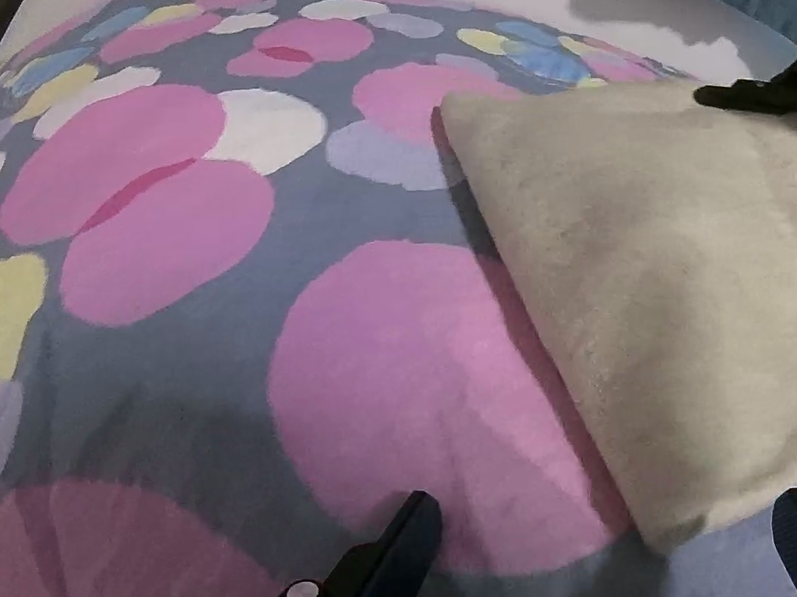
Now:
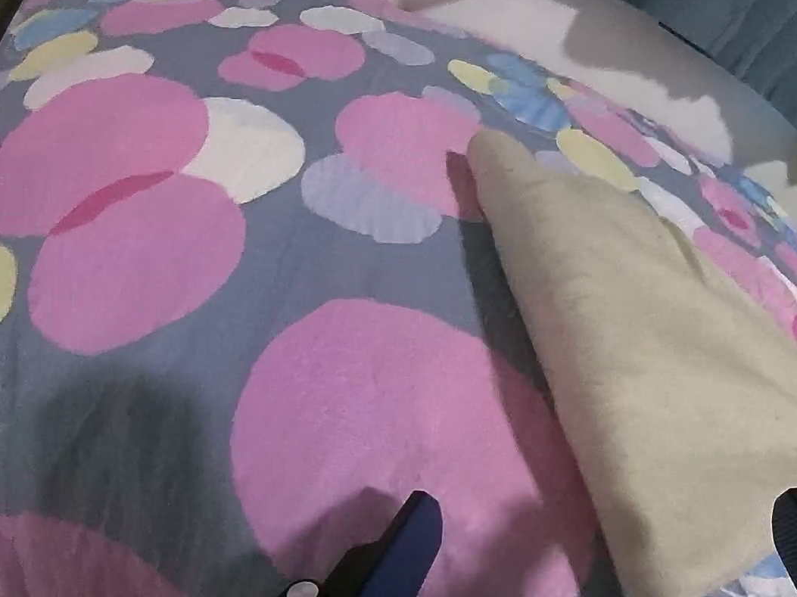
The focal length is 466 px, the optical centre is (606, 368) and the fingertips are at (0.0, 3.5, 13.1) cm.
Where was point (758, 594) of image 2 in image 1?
out of view
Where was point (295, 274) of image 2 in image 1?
[327, 227]
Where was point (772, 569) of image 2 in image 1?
out of view
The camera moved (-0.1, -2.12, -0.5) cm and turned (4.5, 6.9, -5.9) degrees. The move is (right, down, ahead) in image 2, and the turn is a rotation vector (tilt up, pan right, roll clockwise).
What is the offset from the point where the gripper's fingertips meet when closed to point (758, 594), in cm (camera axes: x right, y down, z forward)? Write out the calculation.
In image 1: out of view, so can't triangulate
Depth: about 18.4 cm
Right of the camera: about 6.8 cm
Down from the camera: about 10.2 cm
Offset = (right, down, depth) - fingertips = (6.8, 10.2, 18.4) - (0.0, 3.5, 13.1) = (6.8, 6.7, 5.3) cm
If I closed now, would that point be between the fingertips? no
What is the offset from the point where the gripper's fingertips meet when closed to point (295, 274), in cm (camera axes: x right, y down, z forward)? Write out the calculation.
In image 1: (327, 227)
Lens distortion: too large to triangulate
Depth: about 16.1 cm
Right of the camera: about -13.1 cm
Down from the camera: about -4.0 cm
Offset = (right, down, depth) - fingertips = (-13.1, -4.0, 16.1) - (0.0, 3.5, 13.1) = (-13.1, -7.5, 3.0) cm
If I closed now, would that point be between the fingertips? no
